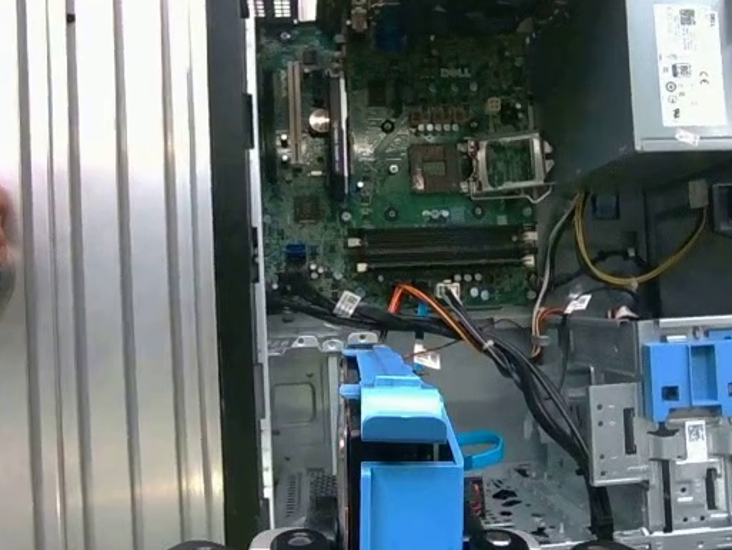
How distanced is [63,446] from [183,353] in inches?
4.95

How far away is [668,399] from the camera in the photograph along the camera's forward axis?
341 millimetres

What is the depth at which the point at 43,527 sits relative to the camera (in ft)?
1.497

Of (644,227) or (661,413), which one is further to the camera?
(644,227)

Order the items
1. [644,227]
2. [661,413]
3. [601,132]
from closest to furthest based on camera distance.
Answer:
[661,413] < [601,132] < [644,227]

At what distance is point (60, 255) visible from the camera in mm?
468

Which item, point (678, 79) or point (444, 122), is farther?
point (444, 122)

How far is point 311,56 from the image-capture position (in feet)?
1.570

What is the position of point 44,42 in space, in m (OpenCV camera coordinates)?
(-0.275, -0.200, 0.478)

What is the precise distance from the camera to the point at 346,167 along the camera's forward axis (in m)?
0.408

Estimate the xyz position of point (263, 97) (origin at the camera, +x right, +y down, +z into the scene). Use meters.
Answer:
(-0.085, -0.147, 0.471)

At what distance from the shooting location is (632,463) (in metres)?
0.341

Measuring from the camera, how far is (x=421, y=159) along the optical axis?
0.484m

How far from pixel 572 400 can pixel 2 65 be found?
546 mm

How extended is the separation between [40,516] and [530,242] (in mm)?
468

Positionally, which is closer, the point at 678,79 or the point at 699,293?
the point at 678,79

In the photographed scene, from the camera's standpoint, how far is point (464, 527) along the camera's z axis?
11.8 centimetres

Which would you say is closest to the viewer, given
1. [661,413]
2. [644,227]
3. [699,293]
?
[661,413]

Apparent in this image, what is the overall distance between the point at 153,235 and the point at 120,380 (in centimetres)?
12.6

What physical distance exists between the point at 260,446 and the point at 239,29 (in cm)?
23.3

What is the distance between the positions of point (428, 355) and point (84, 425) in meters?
0.293

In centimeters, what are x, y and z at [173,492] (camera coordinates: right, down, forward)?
(-16.3, 18.3, 46.9)

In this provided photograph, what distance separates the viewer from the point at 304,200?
472mm
